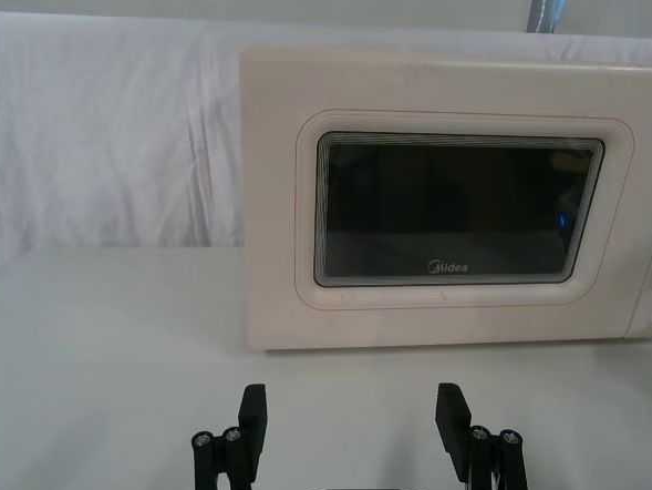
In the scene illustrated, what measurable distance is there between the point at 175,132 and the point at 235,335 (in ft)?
1.14

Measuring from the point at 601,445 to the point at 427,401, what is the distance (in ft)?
0.41

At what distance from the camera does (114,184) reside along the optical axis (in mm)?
652

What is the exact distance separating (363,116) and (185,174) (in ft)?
1.38

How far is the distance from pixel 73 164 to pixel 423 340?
0.56 meters

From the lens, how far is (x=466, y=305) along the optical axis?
0.38 meters

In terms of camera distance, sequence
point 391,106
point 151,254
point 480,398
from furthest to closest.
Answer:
1. point 151,254
2. point 480,398
3. point 391,106

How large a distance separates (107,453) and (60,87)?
0.52 m

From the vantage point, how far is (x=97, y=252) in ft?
1.98

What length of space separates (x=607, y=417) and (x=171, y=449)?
327 mm

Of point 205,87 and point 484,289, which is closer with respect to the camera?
point 484,289

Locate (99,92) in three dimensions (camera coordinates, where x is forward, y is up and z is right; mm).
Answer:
(606, 212, -315)

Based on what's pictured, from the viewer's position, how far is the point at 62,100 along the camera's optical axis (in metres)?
0.60

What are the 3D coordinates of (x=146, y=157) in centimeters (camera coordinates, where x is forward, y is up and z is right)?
(64.3, 12.8, -26.3)

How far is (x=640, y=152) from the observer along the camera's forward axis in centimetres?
34.1

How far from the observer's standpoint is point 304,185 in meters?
0.33

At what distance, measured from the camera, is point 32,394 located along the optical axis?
1.144ft

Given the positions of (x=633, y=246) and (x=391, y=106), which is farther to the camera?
(x=633, y=246)

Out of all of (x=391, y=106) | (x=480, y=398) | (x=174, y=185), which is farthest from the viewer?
(x=174, y=185)

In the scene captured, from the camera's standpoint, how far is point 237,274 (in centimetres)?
55.2

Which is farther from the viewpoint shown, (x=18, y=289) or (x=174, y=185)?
(x=174, y=185)

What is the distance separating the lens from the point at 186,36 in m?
0.60

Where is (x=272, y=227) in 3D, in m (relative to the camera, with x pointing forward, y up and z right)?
(0.334, 0.013, -0.040)
